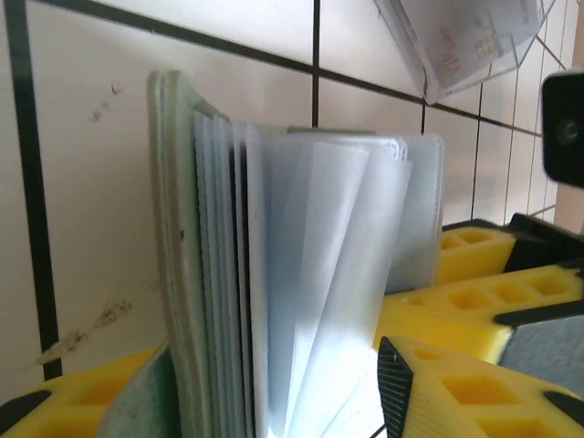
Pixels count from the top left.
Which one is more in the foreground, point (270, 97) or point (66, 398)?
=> Pretty sure it's point (66, 398).
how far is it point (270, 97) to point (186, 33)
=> approx 3.6 centimeters
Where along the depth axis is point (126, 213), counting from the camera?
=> Its depth is about 10.0 centimeters.
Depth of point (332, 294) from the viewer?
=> That's 10.2 centimeters.
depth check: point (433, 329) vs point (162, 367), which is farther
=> That would be point (433, 329).
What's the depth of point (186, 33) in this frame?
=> That's 10.7 centimeters.
